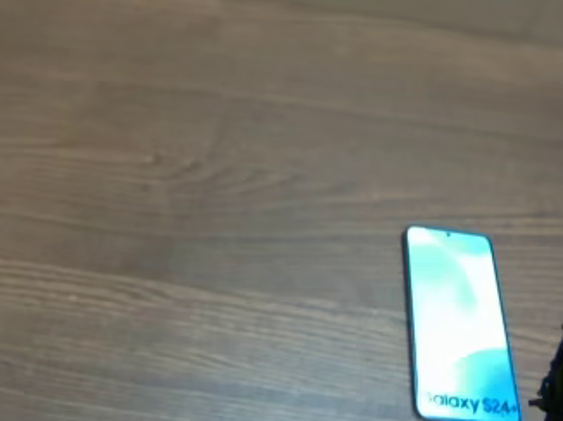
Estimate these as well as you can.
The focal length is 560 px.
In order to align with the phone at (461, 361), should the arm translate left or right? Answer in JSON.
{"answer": "right"}
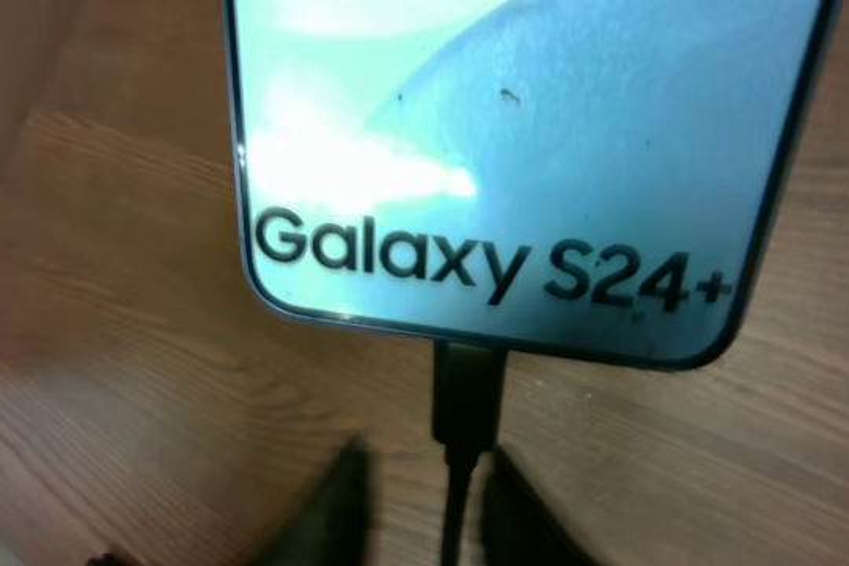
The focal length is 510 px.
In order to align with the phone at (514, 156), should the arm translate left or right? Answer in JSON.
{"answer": "right"}
